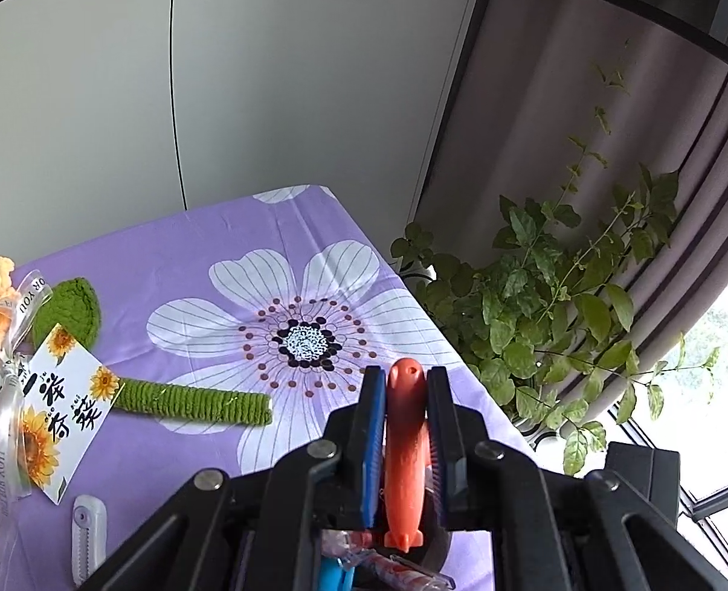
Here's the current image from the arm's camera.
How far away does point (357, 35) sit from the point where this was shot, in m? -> About 0.501 m.
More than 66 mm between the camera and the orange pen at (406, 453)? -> yes
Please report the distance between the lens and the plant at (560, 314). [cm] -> The depth is 52.4 cm.
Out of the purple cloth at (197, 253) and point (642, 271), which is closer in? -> It looks like the purple cloth at (197, 253) is nearer.
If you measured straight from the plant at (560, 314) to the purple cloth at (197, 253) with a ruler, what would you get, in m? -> That's roughly 0.511 m.
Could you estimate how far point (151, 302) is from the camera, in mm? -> Depth: 293 mm.
